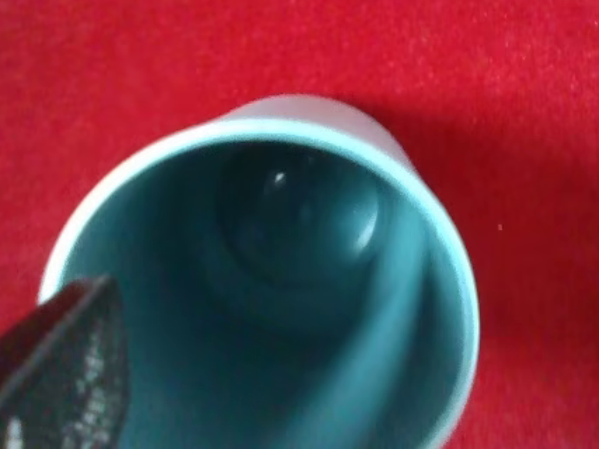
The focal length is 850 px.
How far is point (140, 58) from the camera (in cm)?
24.2
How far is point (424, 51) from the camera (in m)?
0.244
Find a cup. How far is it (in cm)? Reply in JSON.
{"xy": [281, 251], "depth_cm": 24.7}
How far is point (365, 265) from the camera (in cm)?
24.6
